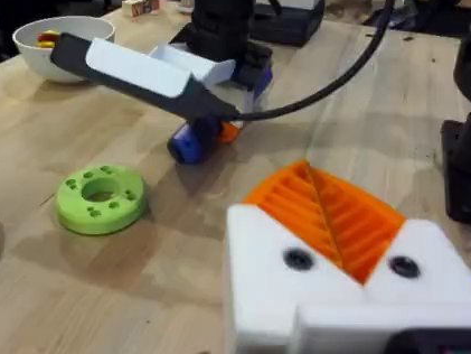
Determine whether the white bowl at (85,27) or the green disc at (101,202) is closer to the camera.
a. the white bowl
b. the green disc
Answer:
b. the green disc
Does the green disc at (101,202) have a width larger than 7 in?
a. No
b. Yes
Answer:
a. No
